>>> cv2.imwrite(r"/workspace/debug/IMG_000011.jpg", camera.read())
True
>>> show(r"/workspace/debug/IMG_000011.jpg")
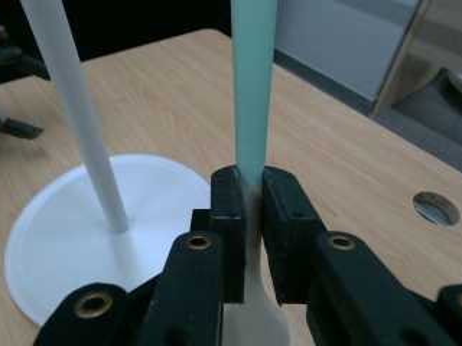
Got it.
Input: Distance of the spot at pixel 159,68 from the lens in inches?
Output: Somewhere near 21.3 inches.
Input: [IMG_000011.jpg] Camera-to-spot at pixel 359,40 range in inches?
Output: It's roughly 54.9 inches from the lens.
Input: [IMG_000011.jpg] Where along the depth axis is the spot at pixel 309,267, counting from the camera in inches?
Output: It's about 3.1 inches away.
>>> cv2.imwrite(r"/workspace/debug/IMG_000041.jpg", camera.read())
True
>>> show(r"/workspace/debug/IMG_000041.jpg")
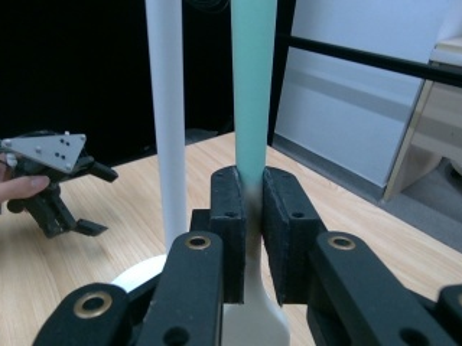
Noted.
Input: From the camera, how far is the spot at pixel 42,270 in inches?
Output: Looks like 15.3 inches.
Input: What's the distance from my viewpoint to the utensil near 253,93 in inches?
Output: Close to 3.4 inches.
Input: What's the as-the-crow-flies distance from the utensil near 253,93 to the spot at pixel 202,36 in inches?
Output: Estimated: 61.6 inches.
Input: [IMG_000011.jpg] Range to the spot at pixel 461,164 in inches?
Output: 51.3 inches.
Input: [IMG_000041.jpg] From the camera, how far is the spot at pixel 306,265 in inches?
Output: That's 3.1 inches.
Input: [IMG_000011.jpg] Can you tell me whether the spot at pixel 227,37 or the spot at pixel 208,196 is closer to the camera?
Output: The spot at pixel 208,196 sits closer.
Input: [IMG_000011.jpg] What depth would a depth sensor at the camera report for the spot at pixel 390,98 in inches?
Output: 59.0 inches from the camera.
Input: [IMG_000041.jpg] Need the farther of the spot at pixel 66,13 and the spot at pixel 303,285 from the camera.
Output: Farther: the spot at pixel 66,13
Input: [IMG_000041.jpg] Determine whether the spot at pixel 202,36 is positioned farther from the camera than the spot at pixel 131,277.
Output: yep
